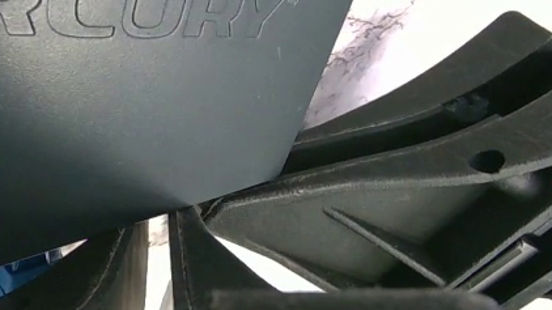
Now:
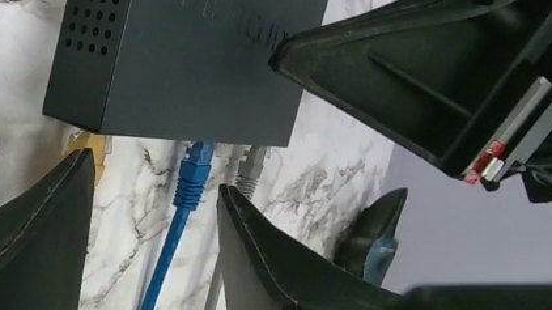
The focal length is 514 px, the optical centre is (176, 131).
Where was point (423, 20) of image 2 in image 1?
moved
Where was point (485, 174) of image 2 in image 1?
out of view
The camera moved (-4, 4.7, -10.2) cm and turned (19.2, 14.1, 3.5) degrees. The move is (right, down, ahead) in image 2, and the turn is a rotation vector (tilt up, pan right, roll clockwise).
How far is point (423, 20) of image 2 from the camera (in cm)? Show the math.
In image 1: it moved, so can't triangulate
Estimated depth ≈ 19.3 cm
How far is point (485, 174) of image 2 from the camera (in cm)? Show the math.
In image 1: out of view, so can't triangulate
Estimated depth ≈ 20.3 cm
